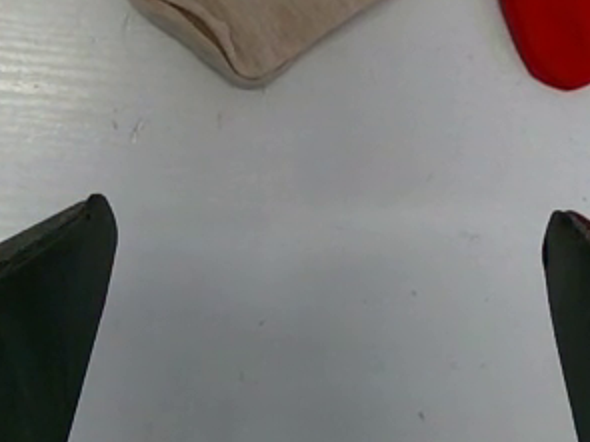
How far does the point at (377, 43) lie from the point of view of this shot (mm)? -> 316mm.
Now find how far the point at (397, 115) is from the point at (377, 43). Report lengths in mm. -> 31mm.
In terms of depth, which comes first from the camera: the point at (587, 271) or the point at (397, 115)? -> The point at (587, 271).
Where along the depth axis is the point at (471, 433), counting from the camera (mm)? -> 339mm.
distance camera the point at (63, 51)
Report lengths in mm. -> 283mm.
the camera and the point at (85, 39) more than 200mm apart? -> Yes.
